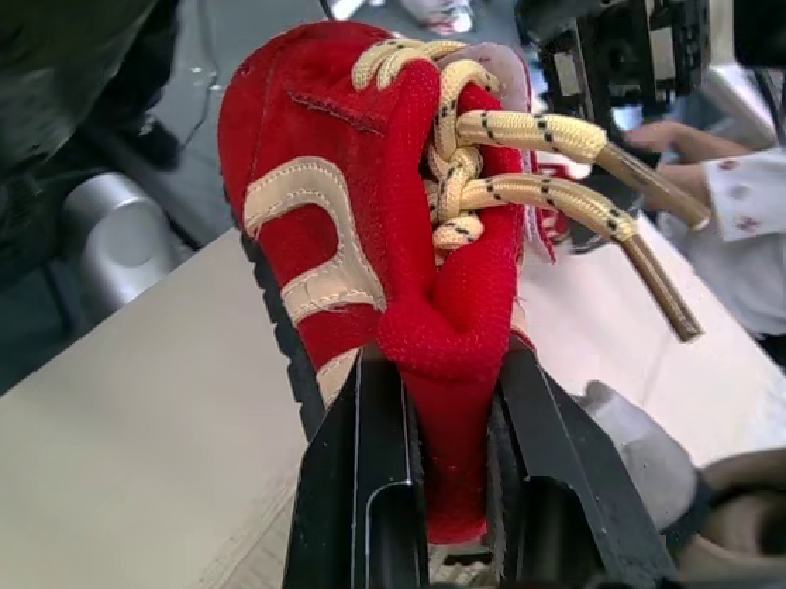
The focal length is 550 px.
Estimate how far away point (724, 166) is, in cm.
104.0
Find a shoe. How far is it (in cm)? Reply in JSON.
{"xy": [390, 248], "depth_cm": 7.9}
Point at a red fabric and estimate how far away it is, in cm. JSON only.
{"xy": [293, 106], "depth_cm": 11.7}
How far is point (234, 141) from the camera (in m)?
0.135
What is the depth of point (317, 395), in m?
0.103
